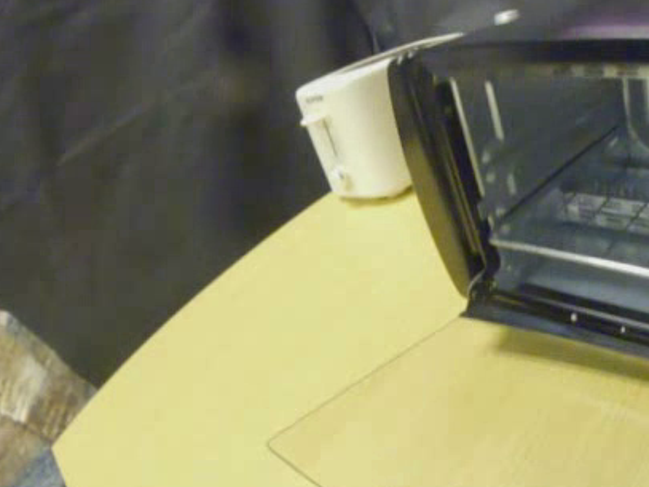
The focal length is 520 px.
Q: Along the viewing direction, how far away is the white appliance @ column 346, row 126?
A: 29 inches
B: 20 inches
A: B
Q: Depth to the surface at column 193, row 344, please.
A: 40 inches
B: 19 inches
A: B
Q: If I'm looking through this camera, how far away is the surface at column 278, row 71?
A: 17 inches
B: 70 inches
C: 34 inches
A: C
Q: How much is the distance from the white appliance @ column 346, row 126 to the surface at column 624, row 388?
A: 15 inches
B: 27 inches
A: A
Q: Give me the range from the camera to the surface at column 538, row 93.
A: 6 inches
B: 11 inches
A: B
